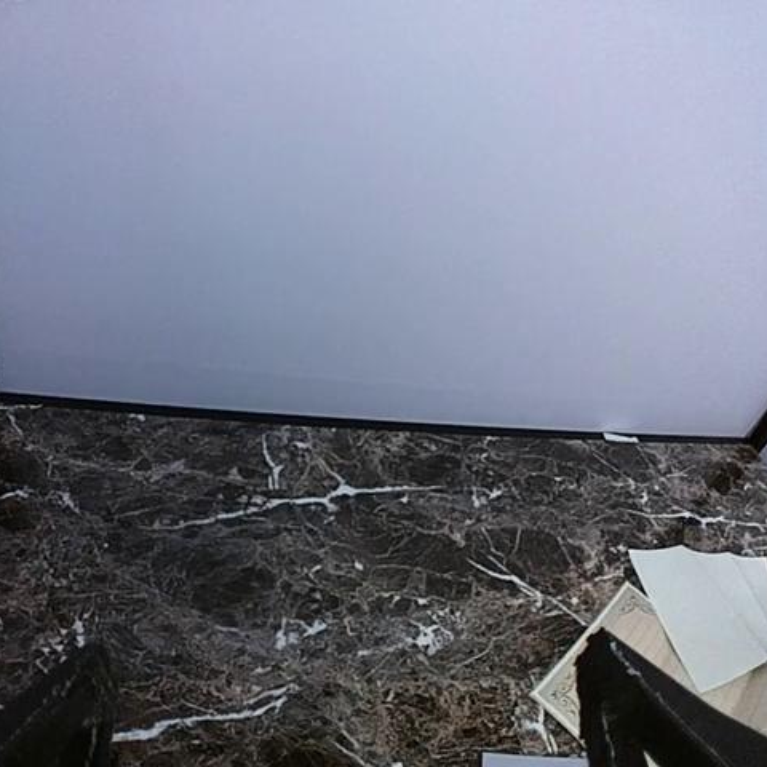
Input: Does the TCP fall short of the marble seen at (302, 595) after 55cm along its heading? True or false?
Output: False.
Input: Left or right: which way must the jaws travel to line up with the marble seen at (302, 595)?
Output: Left.
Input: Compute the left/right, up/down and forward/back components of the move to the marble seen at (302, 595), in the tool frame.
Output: Left: 3.1cm / down: 23.2cm / forward: 24.8cm.
